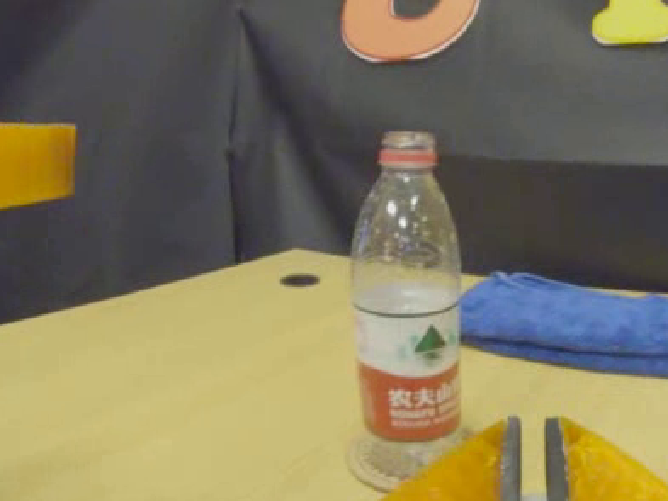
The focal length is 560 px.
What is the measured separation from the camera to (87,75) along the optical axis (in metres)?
0.98

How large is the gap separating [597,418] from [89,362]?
1.582ft

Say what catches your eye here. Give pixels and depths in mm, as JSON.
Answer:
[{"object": "folded blue towel", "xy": [631, 328], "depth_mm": 453}, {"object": "bottle", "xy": [407, 306], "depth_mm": 283}, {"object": "wooden table", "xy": [130, 442], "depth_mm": 381}]

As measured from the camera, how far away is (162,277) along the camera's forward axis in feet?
3.19

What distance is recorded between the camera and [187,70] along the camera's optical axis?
3.076 feet

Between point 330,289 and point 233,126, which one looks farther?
point 233,126

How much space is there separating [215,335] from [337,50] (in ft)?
1.82

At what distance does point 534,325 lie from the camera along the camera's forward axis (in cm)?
49.8

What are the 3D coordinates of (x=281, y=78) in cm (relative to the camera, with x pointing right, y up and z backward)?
(-10.9, 33.7, -94.6)

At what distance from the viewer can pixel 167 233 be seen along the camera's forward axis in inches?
37.42

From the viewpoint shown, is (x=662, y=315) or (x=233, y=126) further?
(x=233, y=126)

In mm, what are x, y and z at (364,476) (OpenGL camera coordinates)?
(7, -162, -327)

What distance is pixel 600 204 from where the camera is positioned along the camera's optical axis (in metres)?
0.61

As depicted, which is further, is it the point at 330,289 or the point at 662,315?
the point at 330,289

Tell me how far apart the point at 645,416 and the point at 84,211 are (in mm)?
1007

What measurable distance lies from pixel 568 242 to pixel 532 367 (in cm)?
26.6

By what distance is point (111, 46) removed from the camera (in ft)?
3.10

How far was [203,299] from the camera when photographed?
74.1 cm
